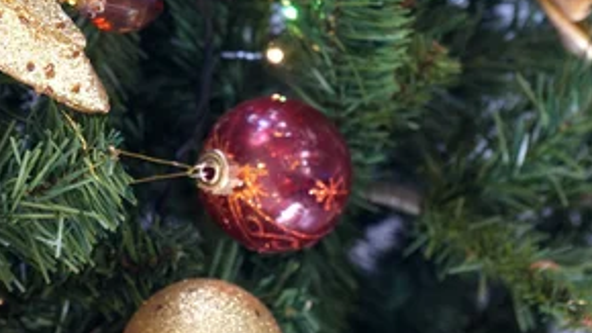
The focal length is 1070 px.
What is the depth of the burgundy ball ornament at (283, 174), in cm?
51.4
